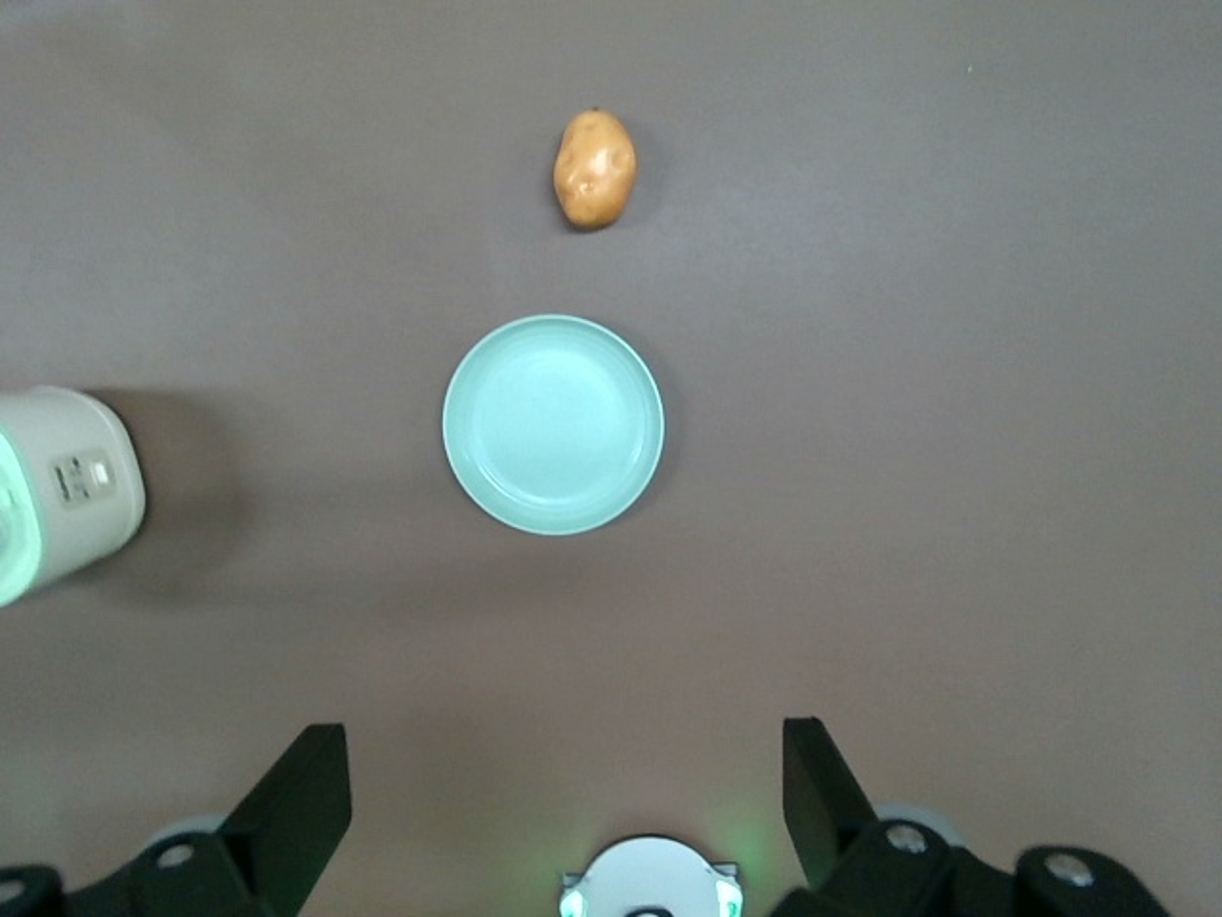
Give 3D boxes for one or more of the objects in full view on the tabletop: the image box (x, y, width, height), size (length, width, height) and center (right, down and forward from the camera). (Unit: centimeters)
1. light blue plate: [443, 315, 221, 220]; [19.4, 19.1, 2.2]; [-5.2, -2.9, 67.3] cm

